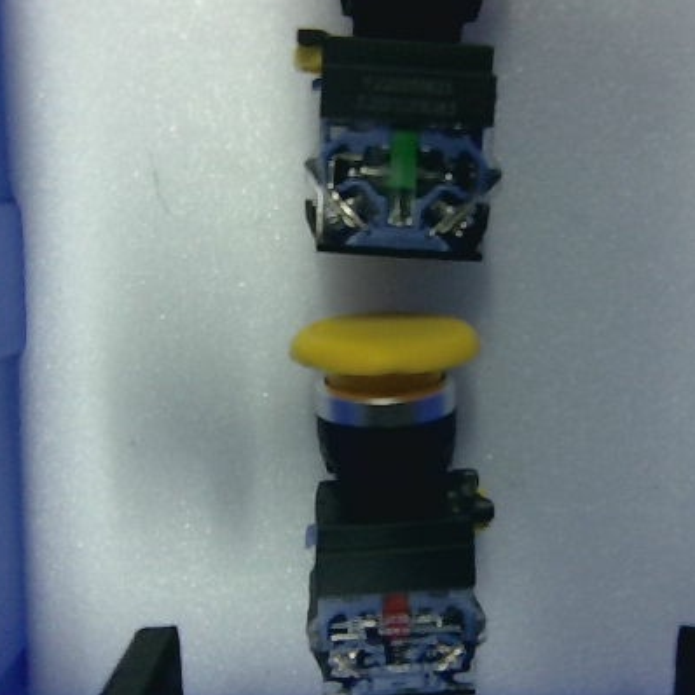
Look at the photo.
Side of the yellow button at <358, 344> with respect to the end effector: left or right? Left.
What's the camera depth reading for the yellow button at <358, 344>, in inches? 6.6 inches.
Would the jaws have to travel up or down in the wrist-cam image to be aimed directly at the yellow button at <358, 344>? Up.
